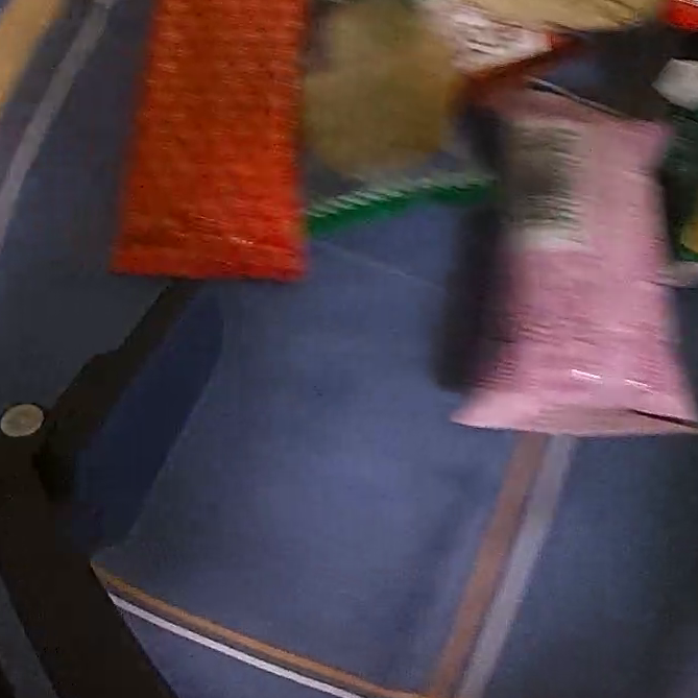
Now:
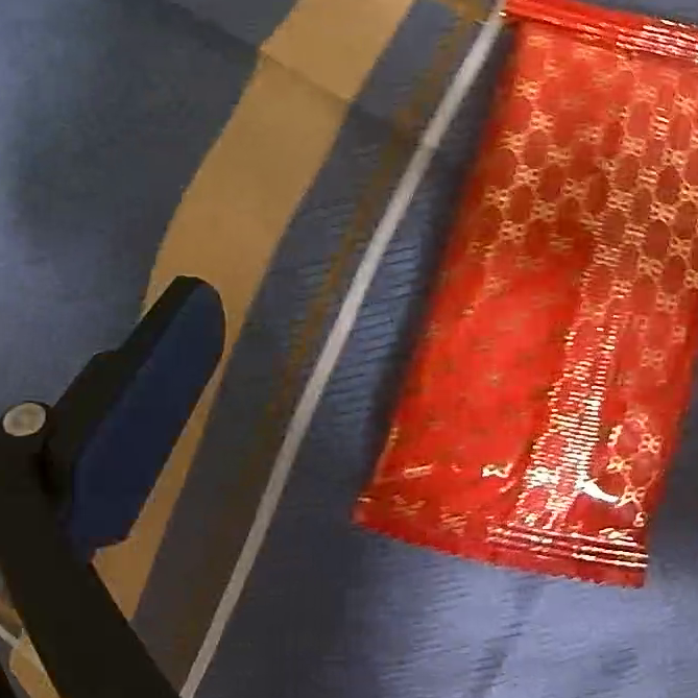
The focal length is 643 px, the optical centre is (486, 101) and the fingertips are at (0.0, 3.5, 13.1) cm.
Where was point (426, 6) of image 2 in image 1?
out of view
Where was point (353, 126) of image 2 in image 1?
[71, 4]
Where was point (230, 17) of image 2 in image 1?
out of view
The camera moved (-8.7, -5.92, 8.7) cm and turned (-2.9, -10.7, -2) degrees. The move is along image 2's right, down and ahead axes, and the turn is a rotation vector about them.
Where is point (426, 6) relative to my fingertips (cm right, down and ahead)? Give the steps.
Match in image 1: out of view, so can't triangulate
Estimated depth ≈ 15.0 cm
Right of the camera = (x - centre x) × depth / focal length = (426 - 486) × 15.0 / 643 = -1.4 cm
Down from the camera = (y - centre y) × depth / focal length = (6 - 101) × 15.0 / 643 = -2.2 cm
From the fingertips = (right, down, depth) - fingertips = (-1.4, -2.2, 15.0) - (0.0, 3.5, 13.1) = (-1.4, -5.7, 1.9) cm
Between the fingers? no
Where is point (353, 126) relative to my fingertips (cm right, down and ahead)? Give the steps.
Match in image 1: (71, 4)
Lens distortion: too large to triangulate
Estimated depth ≈ 14.0 cm
Right of the camera = (x - centre x) × depth / focal length = (353 - 486) × 14.0 / 643 = -2.9 cm
Down from the camera = (y - centre y) × depth / focal length = (126 - 101) × 14.0 / 643 = 0.5 cm
From the fingertips = (right, down, depth) - fingertips = (-2.9, 0.5, 14.0) - (0.0, 3.5, 13.1) = (-2.9, -3.0, 0.9) cm
Between the fingers? no
